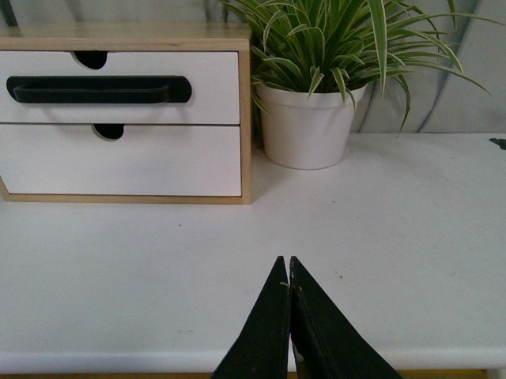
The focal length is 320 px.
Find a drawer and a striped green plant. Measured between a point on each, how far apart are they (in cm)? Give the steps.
Drawer: pixel (211, 71), depth ≈ 33.9 cm
Striped green plant: pixel (315, 45), depth ≈ 42.5 cm
Difference across the image ≈ 14.6 cm
Depth difference = 42.5 - 33.9 = 8.6 cm
Straight-line distance = sqrt(difference across the image^2 + depth difference^2) = sqrt(14.6^2 + 8.6^2) = 16.9 cm
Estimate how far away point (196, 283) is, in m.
0.323
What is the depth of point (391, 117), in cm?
63.2
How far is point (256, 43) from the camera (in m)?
0.446
